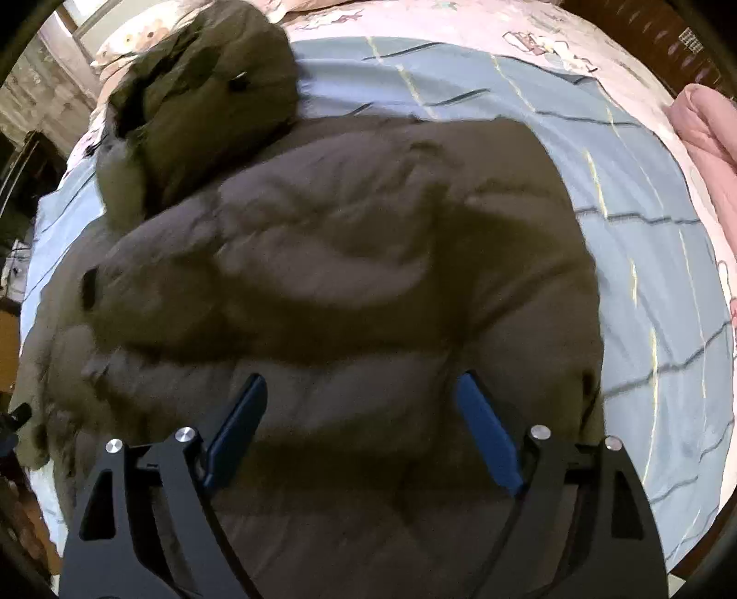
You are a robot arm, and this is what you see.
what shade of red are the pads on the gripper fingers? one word Blue
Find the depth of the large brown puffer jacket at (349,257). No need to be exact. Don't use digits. Fourteen centimetres.
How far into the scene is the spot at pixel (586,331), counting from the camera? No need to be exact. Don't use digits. Eleven centimetres.
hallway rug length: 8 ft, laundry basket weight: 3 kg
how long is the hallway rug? The hallway rug is 8 ft long.
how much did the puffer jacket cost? Can't tell from the photo.
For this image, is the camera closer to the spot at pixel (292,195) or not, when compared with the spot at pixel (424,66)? Yes.
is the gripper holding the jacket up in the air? No, it's lying flat.
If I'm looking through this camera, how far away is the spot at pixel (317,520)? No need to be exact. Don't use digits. Thirteen centimetres.
